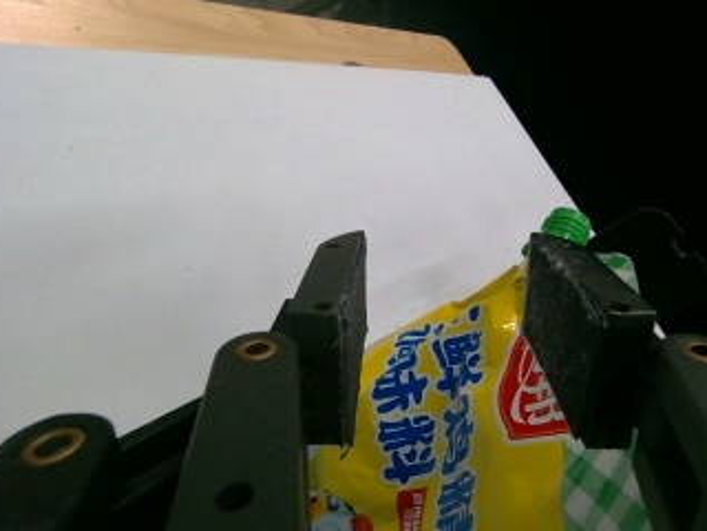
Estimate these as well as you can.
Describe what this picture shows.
A black two-jawed gripper is positioned around a yellow packet with Chinese writing, with a white surface and a wooden edge behind it.
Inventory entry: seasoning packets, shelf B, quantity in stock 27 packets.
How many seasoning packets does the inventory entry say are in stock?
The entry lists 27 packets in stock.
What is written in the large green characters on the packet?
The large characters on the packet are blue, not green, and they include 调味料.
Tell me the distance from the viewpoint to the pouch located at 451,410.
Roughly 154 millimeters.
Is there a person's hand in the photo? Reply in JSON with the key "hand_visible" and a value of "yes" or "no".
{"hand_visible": "no"}
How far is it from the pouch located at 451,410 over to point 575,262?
Best guess: 83 millimeters.
